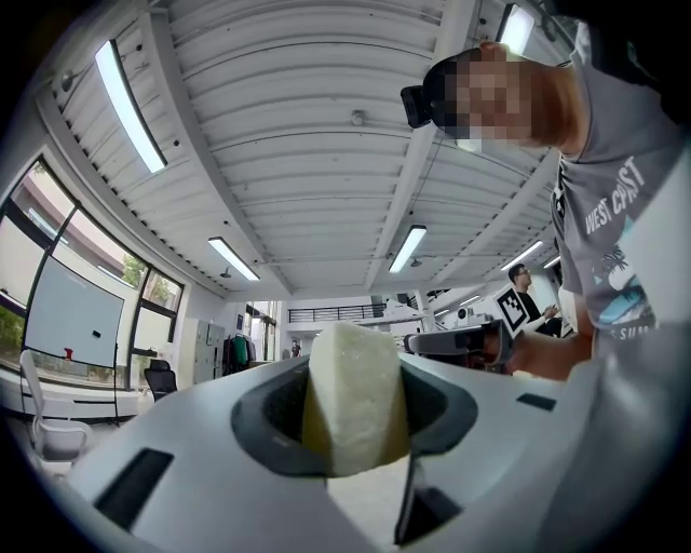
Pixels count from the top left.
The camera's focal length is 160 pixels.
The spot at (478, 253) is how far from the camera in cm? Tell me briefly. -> Approximately 303 centimetres.
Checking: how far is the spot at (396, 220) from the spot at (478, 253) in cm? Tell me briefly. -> Close to 253 centimetres.
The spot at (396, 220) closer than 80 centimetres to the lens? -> nope
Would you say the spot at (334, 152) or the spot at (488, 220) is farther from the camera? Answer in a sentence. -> That would be the spot at (488, 220).
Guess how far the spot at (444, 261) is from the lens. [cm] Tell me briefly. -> Somewhere near 344 centimetres.
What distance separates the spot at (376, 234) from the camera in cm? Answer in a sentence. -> That's 247 centimetres.
